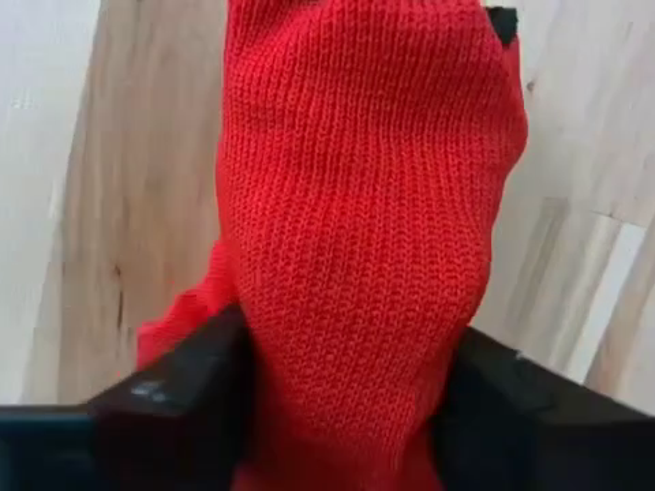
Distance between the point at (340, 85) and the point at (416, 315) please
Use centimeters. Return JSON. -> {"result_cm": 3.6}
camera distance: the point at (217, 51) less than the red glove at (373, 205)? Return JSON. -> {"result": false}
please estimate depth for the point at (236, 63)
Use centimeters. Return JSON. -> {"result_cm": 6.8}
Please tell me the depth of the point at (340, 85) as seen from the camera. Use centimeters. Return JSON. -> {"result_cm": 6.5}
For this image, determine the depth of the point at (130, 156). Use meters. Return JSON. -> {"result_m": 0.110}
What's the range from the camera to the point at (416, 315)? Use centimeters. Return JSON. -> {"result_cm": 6.8}
